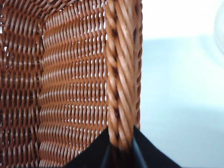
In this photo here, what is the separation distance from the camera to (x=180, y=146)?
11.98 inches

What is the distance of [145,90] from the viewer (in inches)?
14.62

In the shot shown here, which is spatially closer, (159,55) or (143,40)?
(159,55)

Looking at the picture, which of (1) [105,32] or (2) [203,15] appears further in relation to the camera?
(2) [203,15]

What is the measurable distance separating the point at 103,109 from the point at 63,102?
6.1 centimetres

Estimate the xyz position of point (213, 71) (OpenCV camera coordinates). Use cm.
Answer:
(17.6, -2.1, 34.1)

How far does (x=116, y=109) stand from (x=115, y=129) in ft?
0.036

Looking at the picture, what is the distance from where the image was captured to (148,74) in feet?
1.265

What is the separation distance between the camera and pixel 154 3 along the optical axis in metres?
0.471

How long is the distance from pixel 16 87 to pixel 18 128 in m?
0.048

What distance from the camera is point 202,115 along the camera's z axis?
1.030 feet

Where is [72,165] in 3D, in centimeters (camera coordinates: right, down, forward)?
(-1.6, 3.3, 8.1)

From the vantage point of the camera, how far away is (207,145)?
0.291 meters

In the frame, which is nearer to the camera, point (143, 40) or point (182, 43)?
point (182, 43)

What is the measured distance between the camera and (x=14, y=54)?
0.244 m

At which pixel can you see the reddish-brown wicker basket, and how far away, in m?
[65, 74], 0.228 m

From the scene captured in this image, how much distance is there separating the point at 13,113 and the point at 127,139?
0.176 metres

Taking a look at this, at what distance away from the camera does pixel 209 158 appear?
28.2cm
